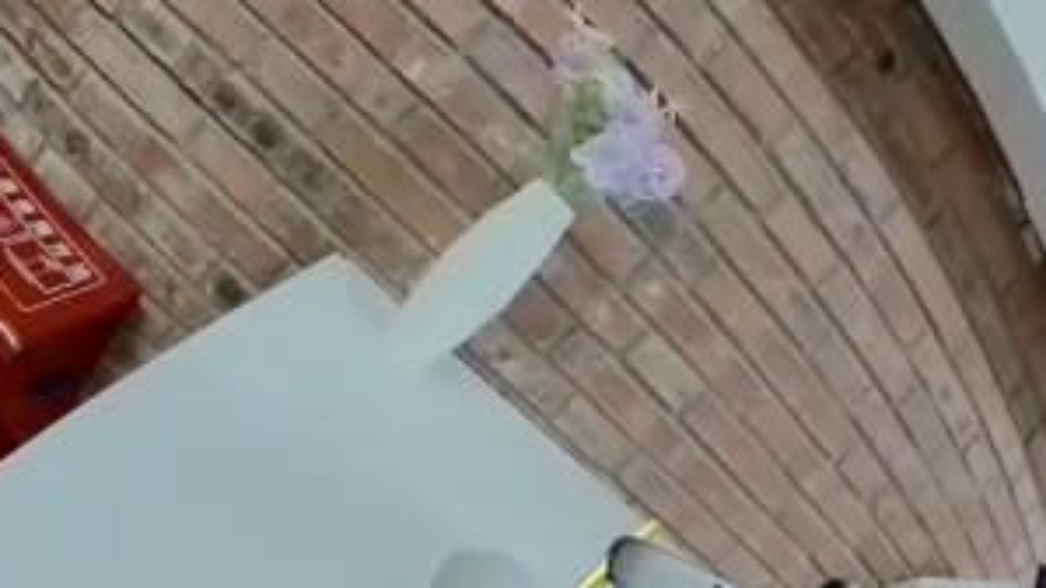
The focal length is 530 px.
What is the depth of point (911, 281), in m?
0.620
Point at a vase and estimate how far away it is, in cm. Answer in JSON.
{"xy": [495, 257], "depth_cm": 46.8}
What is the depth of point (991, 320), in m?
0.640
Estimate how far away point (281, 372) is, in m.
0.354
